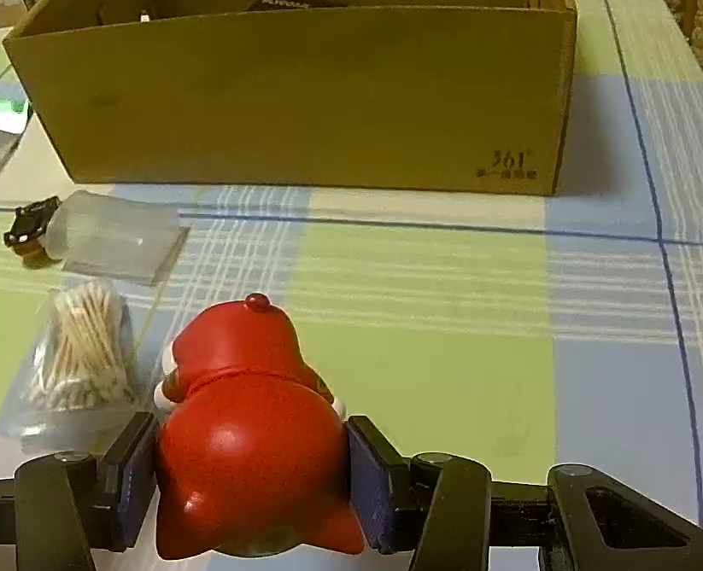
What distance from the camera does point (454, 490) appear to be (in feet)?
0.292

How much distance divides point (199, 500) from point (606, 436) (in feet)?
0.760

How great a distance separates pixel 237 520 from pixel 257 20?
0.266m

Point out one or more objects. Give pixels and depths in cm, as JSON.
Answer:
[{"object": "red toy", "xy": [248, 446], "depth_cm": 11.8}]

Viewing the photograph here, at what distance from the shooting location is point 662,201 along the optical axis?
0.376 meters

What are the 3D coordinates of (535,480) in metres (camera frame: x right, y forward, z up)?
(0.086, 0.276, -0.089)

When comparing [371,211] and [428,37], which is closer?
[428,37]

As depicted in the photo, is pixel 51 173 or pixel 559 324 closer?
pixel 559 324

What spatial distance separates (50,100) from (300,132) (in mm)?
164

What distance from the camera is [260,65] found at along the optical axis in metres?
0.332

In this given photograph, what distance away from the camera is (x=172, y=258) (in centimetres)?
38.2

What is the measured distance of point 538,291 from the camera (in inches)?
13.54

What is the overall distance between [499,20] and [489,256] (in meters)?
0.133

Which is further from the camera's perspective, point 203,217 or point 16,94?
point 16,94

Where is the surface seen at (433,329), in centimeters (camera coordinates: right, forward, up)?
(4.3, 33.4, -2.3)

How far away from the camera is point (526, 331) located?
0.328 meters

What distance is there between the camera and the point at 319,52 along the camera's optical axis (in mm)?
321

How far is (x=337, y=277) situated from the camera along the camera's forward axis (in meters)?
0.361
